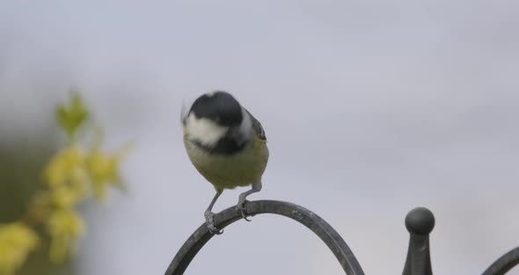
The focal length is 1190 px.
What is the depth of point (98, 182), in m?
0.716
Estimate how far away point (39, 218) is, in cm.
71.2
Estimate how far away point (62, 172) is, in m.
0.720
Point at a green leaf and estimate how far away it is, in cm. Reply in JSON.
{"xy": [72, 115], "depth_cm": 71.5}
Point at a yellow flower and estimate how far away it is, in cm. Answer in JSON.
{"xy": [63, 233], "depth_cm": 70.5}
